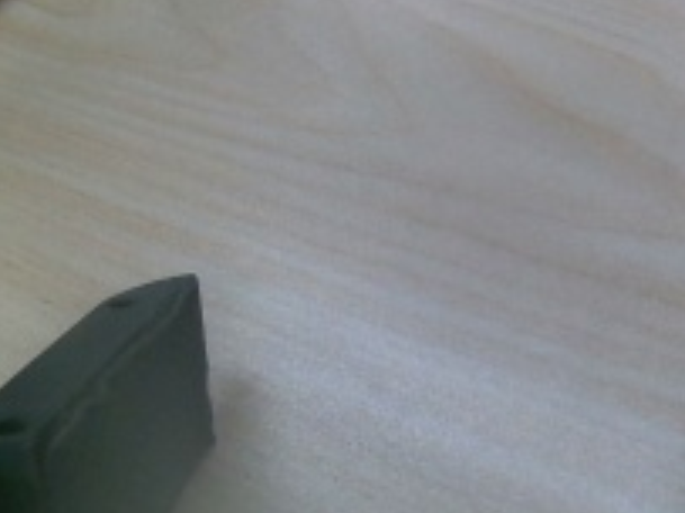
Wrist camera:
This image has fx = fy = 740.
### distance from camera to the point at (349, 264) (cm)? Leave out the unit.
15

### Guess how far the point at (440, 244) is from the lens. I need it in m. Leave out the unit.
0.15

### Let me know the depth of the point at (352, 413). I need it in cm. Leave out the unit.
13

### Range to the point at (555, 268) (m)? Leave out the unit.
0.14

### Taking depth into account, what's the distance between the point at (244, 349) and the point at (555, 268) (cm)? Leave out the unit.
6

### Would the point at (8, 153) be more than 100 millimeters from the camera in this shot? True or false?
true

